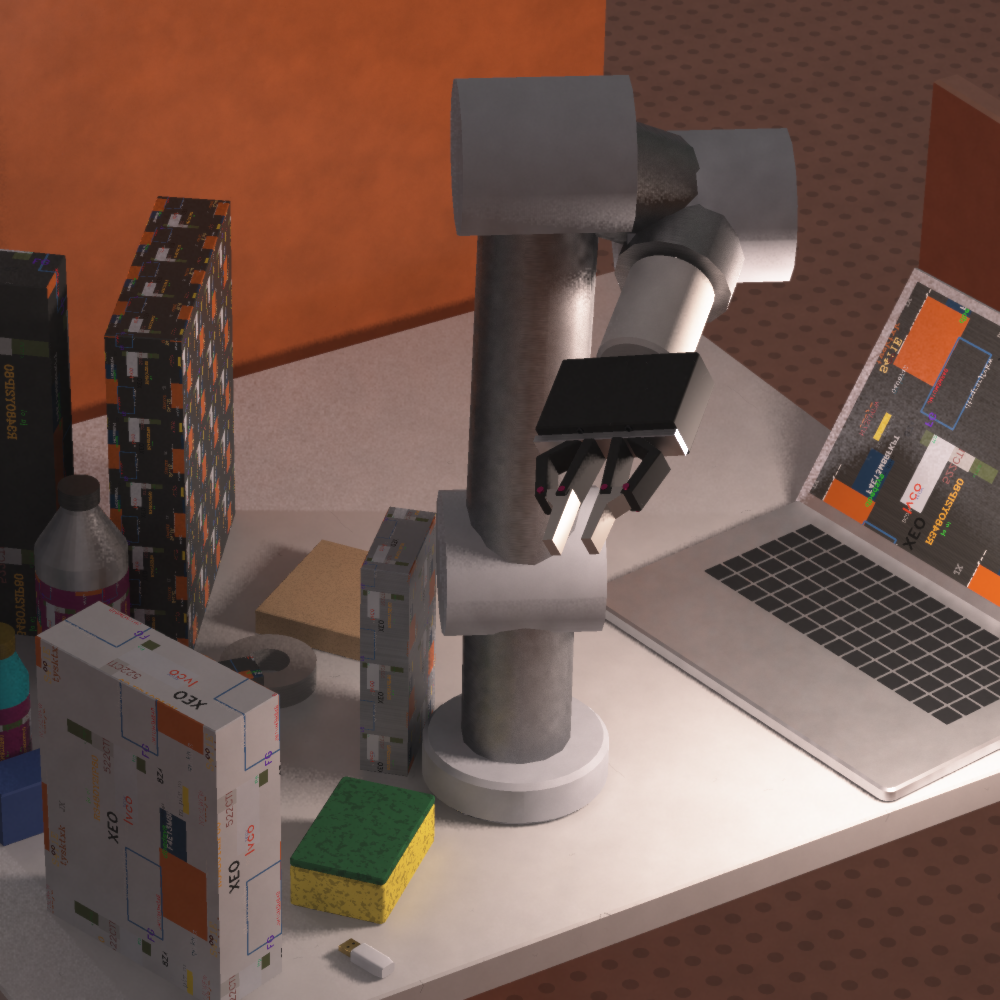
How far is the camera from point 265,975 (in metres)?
2.810

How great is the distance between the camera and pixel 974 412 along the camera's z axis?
10.636ft

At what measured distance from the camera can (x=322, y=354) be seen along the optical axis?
3.542m

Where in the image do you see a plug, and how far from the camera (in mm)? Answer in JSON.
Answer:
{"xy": [367, 958], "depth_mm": 2822}

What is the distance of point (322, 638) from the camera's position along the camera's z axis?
3.150 meters

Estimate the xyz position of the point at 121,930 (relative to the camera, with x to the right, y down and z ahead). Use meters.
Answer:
(-0.252, 0.287, 2.825)

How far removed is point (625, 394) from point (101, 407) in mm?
959

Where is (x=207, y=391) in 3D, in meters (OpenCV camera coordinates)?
(-0.216, -0.080, 3.131)

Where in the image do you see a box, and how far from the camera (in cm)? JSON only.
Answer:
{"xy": [397, 640], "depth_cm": 296.1}

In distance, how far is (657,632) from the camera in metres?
3.166

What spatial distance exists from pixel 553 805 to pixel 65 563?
39.0 cm

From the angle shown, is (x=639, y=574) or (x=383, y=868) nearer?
(x=383, y=868)

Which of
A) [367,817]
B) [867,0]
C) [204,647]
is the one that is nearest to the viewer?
[367,817]

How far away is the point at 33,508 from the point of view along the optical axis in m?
3.107

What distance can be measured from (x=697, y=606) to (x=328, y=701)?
0.299 m

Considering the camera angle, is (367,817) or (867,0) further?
(867,0)

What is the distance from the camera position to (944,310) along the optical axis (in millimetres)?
3280

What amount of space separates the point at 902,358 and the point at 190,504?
1.931 ft

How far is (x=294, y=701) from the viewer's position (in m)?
3.094
